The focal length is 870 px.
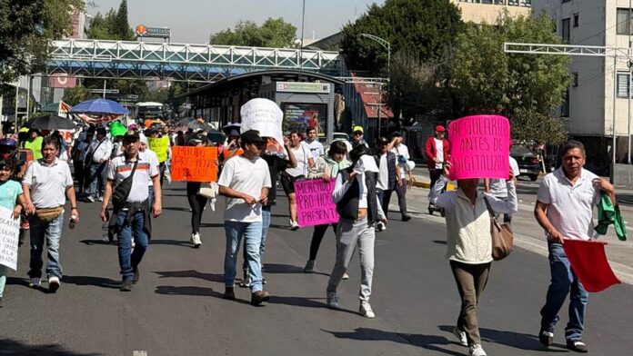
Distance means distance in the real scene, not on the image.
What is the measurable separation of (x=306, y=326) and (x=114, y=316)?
188 cm

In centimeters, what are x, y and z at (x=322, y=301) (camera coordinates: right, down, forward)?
(6, 133, 931)

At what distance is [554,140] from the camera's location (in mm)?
45469

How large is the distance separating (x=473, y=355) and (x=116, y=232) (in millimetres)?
4535

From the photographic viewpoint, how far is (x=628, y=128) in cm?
4362

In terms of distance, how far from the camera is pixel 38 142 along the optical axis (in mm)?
17469

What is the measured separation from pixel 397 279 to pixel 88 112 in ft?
61.2

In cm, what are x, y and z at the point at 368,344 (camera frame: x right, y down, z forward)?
(45, 142, 744)

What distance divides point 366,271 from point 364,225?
485 millimetres

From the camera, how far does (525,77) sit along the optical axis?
163 feet

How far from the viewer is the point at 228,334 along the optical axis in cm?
767

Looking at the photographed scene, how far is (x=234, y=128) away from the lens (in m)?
16.0

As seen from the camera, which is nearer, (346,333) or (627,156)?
(346,333)

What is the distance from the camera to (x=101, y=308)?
28.8 ft

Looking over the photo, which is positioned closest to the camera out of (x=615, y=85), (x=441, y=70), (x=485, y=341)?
(x=485, y=341)

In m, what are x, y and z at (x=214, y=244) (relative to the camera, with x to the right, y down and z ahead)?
(-1.62, 1.06, 13.82)

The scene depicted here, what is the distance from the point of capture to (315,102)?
2956cm

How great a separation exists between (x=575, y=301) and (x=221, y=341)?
9.96 feet

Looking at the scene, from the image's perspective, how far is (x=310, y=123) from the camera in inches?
1148

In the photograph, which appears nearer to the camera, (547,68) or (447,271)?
(447,271)

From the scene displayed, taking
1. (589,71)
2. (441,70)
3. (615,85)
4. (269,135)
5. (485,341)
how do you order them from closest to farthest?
(485,341)
(269,135)
(615,85)
(589,71)
(441,70)

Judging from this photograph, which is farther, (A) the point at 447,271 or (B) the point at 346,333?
(A) the point at 447,271

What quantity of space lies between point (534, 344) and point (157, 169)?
4963 millimetres
